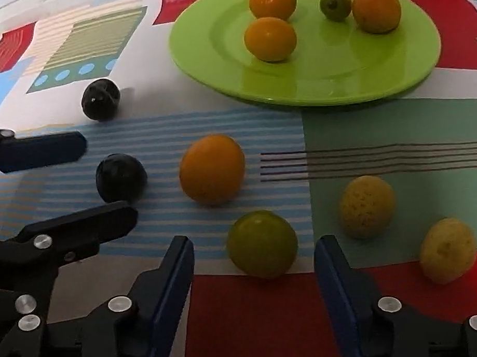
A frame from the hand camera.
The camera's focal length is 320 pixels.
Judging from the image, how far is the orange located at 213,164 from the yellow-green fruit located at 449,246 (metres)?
0.107 metres

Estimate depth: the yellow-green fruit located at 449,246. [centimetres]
10.5 centimetres

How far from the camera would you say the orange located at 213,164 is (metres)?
0.143 metres

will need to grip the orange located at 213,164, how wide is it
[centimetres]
3.1 centimetres

